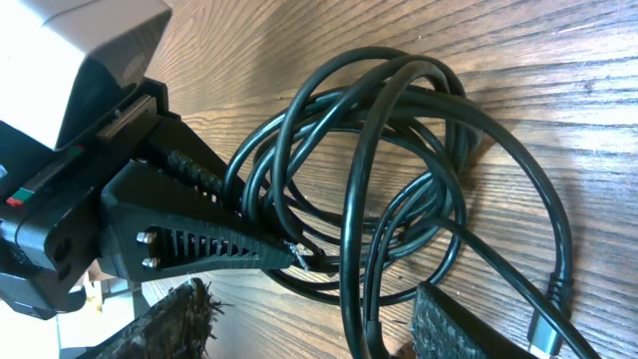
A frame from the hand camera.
Calculate the distance from the spot at pixel (x=95, y=66) to the spot at pixel (x=89, y=207). Give it in centimeters.
5.5 cm
How far is it from the spot at pixel (x=223, y=324) over to the spot at pixel (x=264, y=326)? Give it in centimeters.
11.7 cm
Tell me the distance from the viewpoint to the spot at pixel (x=89, y=207). Give it in centimeters.
11.1 cm
Work out how far the spot at pixel (x=500, y=214) is from the spot at pixel (x=144, y=270). Give it in centimeters.
16.1 cm
What's the z-distance of the spot at pixel (x=223, y=324) from the camera? Give it in centimeters.
41.4 cm
How far does the spot at pixel (x=95, y=66) lie from the point of view of this shot? Give it in centimeters.
8.0 cm
